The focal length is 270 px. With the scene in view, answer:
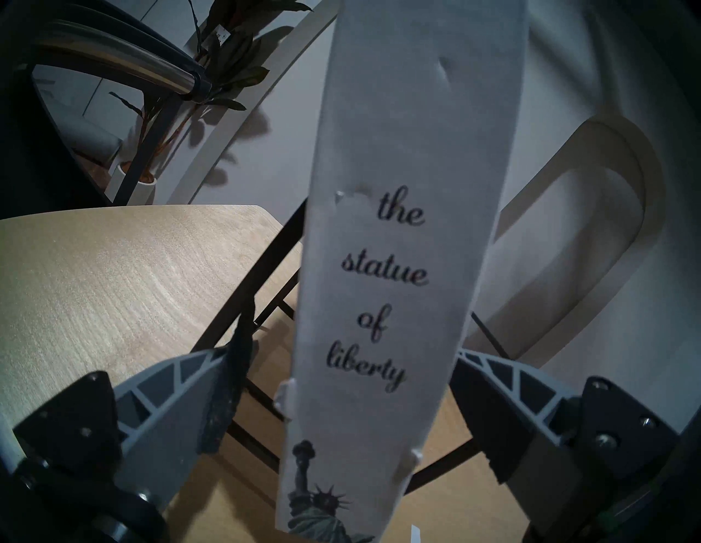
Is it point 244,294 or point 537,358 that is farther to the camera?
point 537,358

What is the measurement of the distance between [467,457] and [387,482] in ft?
0.157

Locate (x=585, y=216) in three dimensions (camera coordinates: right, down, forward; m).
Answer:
(1.314, -0.301, 1.275)

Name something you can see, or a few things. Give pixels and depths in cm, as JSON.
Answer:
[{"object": "book", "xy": [398, 264], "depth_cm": 5.9}]

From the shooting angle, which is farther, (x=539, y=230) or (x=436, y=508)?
(x=539, y=230)

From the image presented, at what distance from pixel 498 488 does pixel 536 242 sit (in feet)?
4.605

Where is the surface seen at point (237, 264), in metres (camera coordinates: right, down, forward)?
(-0.117, -0.007, 0.280)

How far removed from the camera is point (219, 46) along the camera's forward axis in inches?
39.54

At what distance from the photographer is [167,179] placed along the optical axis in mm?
1342

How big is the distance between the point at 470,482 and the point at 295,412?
1.095 ft

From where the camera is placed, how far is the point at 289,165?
1.429 m

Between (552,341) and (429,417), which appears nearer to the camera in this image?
(429,417)

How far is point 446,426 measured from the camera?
34.1cm

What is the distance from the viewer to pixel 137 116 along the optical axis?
1.319 m

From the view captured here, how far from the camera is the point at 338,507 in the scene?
3.04 inches

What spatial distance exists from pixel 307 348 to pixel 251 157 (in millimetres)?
1622

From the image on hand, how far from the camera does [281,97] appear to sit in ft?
4.441

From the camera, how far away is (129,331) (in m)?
0.141
